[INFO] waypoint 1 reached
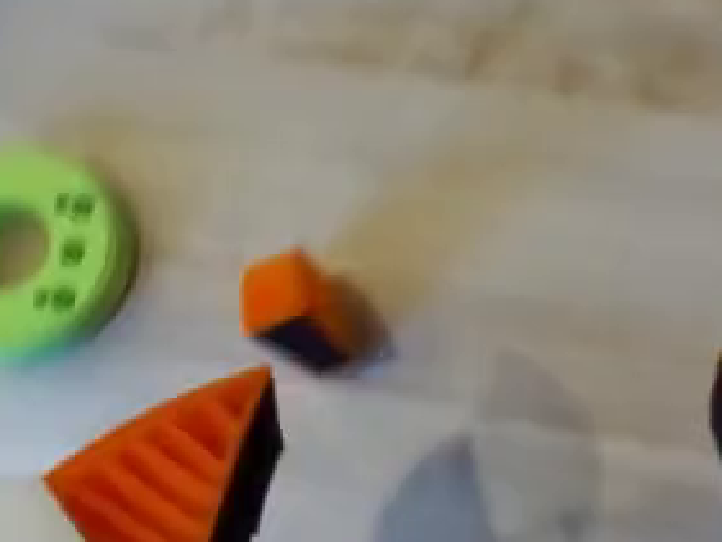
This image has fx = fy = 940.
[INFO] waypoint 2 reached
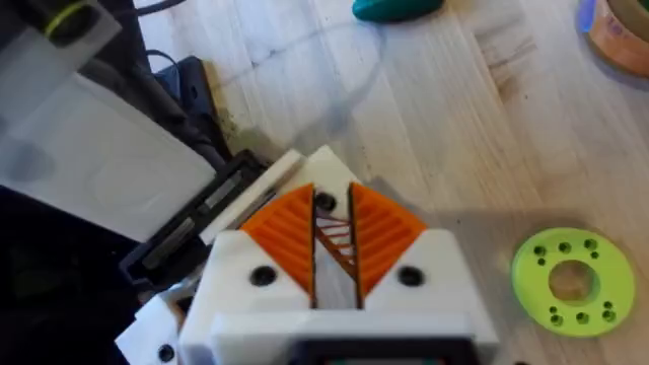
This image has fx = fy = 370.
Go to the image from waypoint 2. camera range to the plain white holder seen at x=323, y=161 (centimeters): 20.8
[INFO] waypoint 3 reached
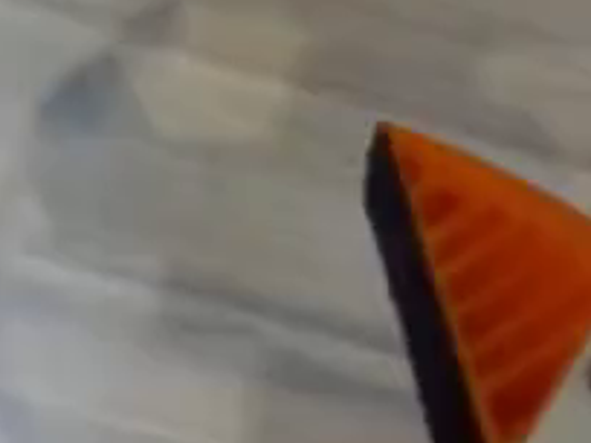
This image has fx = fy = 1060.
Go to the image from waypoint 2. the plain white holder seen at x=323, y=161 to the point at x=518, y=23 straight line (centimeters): 26.8
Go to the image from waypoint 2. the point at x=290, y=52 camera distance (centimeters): 41.1
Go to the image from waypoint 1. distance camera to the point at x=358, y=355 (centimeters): 37.0
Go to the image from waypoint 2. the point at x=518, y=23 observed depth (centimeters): 34.9
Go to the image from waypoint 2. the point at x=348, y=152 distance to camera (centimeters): 38.5
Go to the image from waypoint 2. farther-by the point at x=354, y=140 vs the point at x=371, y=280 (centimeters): 24.9
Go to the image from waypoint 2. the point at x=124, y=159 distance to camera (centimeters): 17.2
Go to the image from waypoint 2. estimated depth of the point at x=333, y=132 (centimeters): 39.1
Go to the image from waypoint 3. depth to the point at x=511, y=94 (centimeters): 42.0
